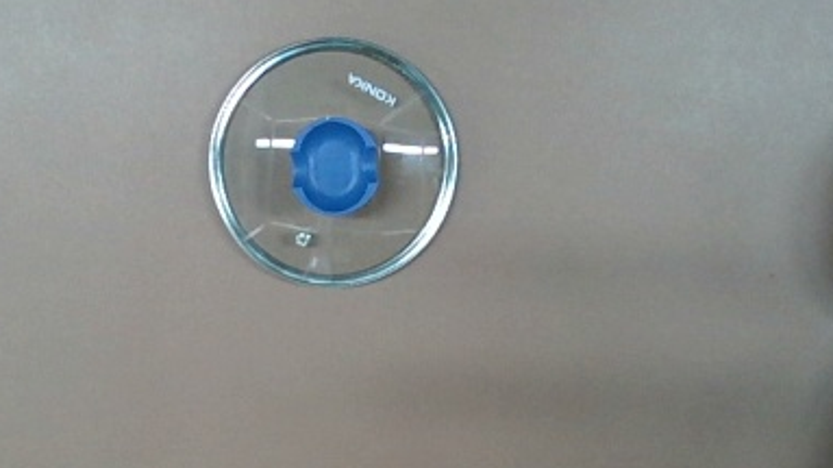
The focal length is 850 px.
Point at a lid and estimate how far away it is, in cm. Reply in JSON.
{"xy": [333, 144], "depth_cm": 53.6}
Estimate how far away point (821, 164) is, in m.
0.59
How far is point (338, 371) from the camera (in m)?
0.63
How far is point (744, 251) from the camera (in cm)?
60.6
